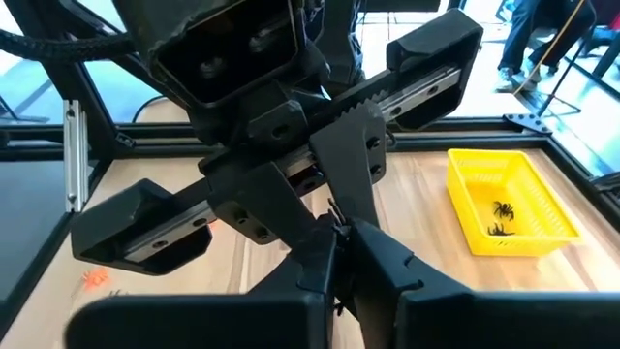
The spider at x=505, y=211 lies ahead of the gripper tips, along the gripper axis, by 30 centimeters.
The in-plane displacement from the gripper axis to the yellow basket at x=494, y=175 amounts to 26 centimeters right and 11 centimeters down.
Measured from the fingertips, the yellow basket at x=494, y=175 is 44 centimeters away.
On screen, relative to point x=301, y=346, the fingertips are higher.
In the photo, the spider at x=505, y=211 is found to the right of the gripper.
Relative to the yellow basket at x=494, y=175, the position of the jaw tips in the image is lower.
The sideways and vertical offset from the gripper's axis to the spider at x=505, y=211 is 25 centimeters right and 15 centimeters down.
